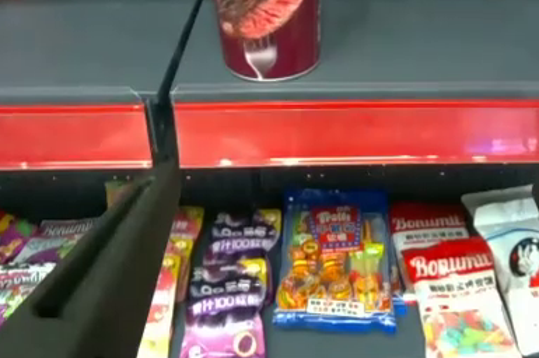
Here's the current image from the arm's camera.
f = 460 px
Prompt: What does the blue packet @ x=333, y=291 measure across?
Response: 149 mm

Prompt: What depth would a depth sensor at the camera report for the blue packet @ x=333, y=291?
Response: 619 mm

